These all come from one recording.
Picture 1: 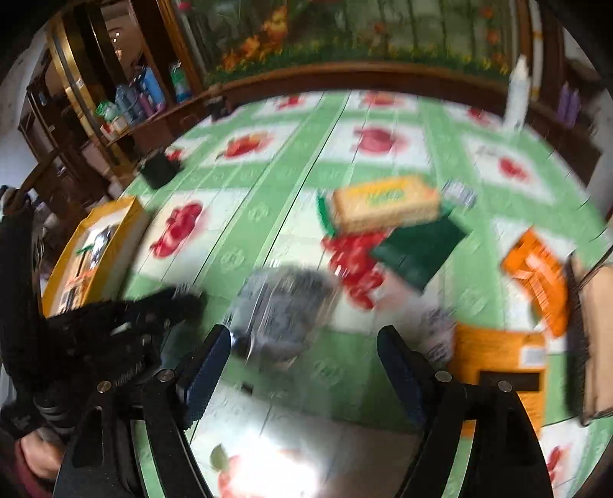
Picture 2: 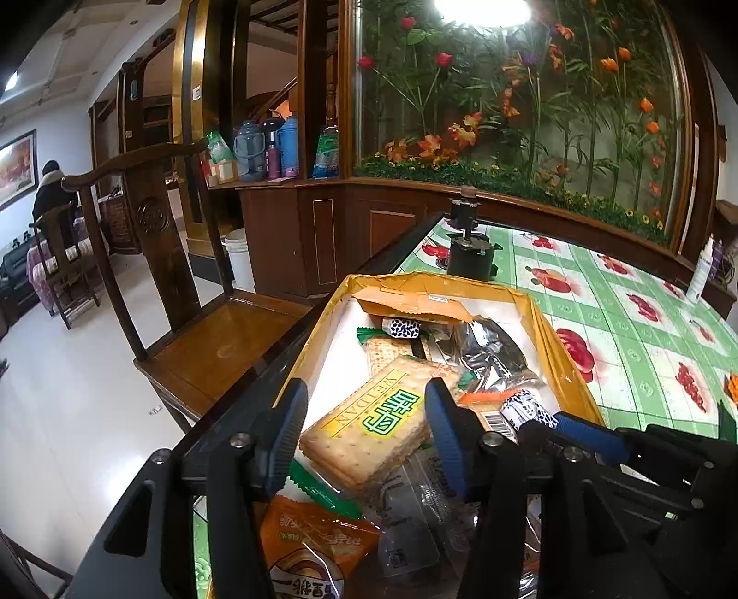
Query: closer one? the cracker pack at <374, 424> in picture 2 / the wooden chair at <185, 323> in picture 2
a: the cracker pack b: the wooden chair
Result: a
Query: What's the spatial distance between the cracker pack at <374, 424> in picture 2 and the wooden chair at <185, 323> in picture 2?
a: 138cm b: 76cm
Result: b
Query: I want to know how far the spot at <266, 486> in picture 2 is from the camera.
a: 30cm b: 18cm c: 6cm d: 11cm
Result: c
